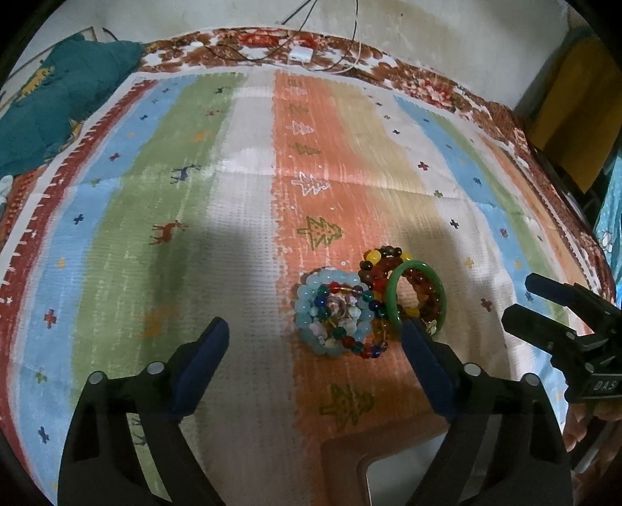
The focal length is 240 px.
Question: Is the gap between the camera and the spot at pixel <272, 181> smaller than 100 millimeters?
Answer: nope

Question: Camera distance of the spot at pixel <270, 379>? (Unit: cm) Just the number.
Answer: 14.5

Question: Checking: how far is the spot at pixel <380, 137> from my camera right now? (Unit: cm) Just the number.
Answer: 35.8

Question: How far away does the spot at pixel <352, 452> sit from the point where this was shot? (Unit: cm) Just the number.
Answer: 12.7

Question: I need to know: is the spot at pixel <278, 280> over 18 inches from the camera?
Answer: nope

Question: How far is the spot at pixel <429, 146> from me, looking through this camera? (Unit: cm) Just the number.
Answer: 39.2

